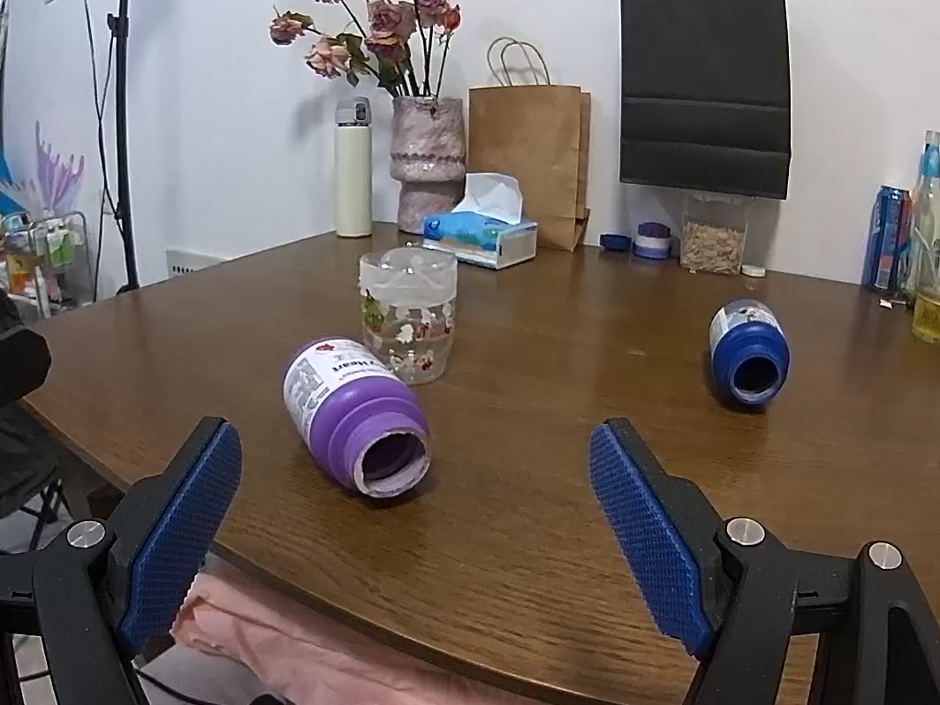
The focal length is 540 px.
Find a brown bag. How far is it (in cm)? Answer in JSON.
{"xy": [529, 135], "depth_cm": 85.5}
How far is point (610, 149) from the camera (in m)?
0.852
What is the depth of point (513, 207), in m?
0.748
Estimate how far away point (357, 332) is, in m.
0.503
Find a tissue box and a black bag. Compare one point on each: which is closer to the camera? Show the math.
Tissue box: at (504, 246), depth ≈ 71.7 cm
Black bag: at (706, 79), depth ≈ 63.4 cm
Comparison: 63.4 < 71.7
Closer: black bag
